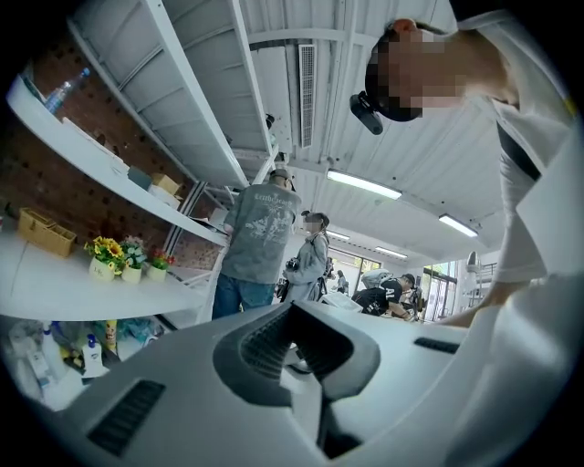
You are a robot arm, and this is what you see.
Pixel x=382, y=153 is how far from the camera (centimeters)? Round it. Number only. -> 168
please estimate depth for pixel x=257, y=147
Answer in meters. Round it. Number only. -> 1.09
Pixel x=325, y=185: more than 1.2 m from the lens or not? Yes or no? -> yes
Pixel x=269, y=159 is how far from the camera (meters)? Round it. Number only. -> 1.11
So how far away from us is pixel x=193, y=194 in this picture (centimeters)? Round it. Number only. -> 110
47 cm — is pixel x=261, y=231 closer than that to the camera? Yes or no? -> no
